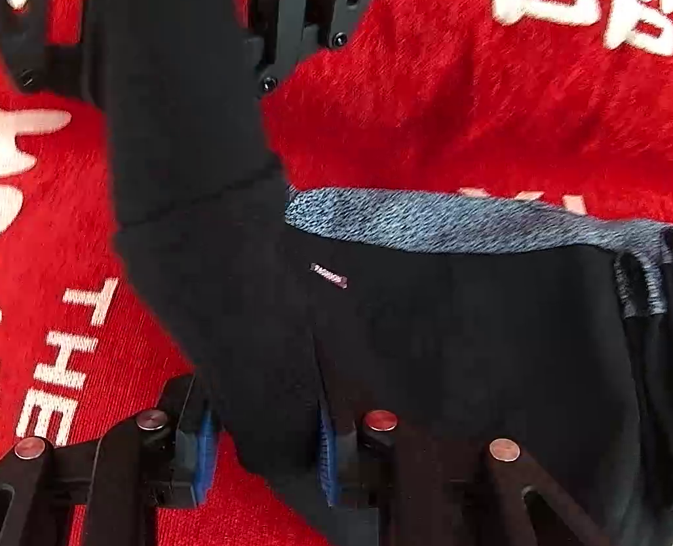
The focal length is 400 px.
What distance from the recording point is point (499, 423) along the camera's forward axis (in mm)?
160

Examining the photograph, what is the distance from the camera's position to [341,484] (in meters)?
0.071

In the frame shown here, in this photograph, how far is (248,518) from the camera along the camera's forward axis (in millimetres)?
139

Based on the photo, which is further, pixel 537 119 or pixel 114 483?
pixel 537 119

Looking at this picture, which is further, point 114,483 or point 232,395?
point 232,395

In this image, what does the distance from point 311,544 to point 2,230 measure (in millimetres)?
273

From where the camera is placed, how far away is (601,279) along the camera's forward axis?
0.629 ft

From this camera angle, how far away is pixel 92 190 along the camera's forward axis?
0.745 feet

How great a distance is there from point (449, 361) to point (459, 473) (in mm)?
105

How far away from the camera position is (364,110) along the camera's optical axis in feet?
0.753

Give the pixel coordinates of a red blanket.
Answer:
(493, 106)

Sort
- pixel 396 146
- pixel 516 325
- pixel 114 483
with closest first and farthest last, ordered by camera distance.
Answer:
1. pixel 114 483
2. pixel 516 325
3. pixel 396 146

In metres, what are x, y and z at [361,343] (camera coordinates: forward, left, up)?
(0.176, -0.011, -0.031)

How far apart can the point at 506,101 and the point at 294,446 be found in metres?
0.220

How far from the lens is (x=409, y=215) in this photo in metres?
0.206

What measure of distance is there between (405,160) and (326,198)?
8.2 cm

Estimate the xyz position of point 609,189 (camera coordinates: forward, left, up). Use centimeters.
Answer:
(25.7, -21.7, 5.7)

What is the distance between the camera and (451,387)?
0.553 feet
